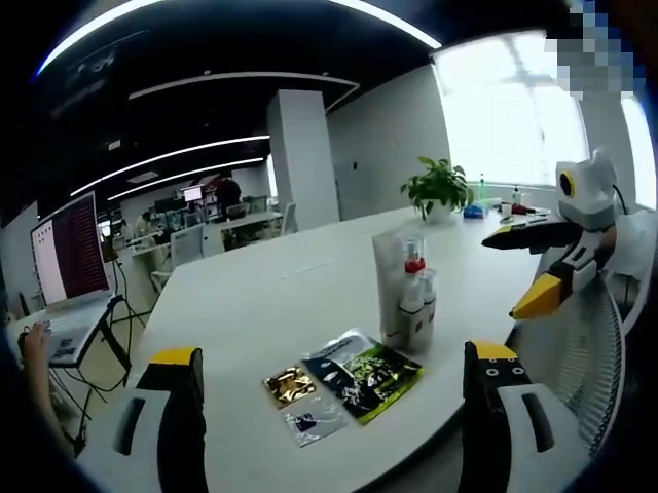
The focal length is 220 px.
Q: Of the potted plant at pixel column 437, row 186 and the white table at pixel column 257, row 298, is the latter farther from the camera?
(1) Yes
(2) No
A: (2)
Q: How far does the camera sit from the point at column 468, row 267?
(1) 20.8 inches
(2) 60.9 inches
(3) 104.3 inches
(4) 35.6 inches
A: (1)
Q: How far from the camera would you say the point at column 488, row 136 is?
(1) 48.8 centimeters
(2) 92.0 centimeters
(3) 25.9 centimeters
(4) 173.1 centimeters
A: (4)
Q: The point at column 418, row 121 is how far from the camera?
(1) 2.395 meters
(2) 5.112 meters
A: (1)
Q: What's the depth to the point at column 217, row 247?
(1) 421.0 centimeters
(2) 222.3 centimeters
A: (2)
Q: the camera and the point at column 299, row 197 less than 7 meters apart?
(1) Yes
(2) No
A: (1)
